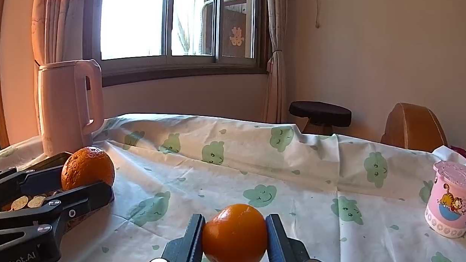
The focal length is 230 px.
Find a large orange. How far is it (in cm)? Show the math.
Location: (235, 238)
Endpoints: (210, 261), (263, 217)
Span in pixels = √((263 - 210)² + (261 - 217)²) = 69 px
Actual span ≈ 3.3 cm
Distance from the camera = focal length × actual span / span in pixels = 230 × 3.3 / 69 = 11.0 cm
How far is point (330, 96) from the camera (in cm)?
224.1
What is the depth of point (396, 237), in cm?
22.2
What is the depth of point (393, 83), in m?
1.771
